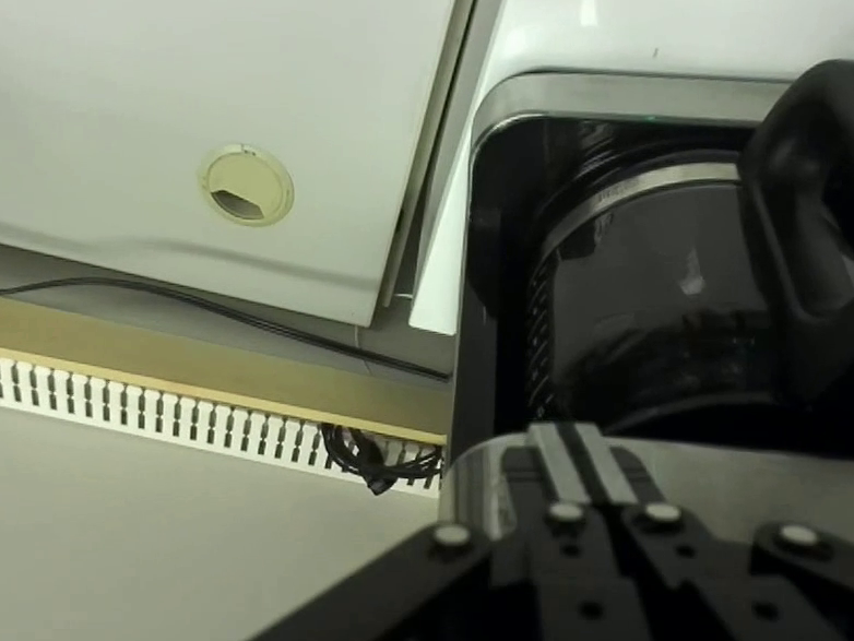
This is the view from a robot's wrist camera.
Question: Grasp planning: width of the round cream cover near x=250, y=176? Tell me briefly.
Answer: About 7.0 centimetres, judging by the image.

